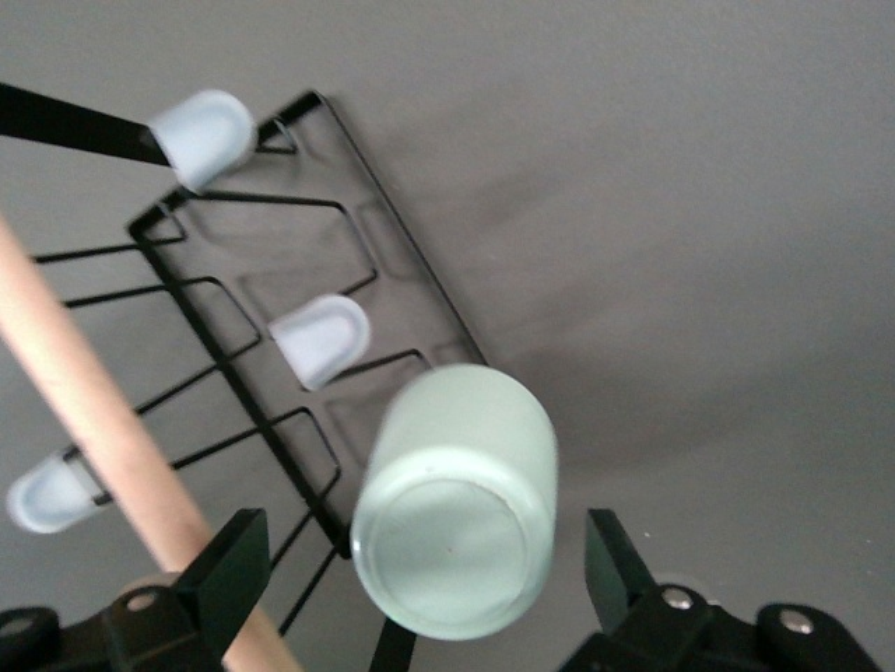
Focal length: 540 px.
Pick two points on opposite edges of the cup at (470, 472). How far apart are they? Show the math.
Real size: about 9.9 cm
Edge pixels: (423, 636), (500, 372)
Apparent size = sqrt((500 - 423)^2 + (636 - 372)^2) = 275 px
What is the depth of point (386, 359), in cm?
30.3
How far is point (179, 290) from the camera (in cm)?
30.4
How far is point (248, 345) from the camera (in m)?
0.31
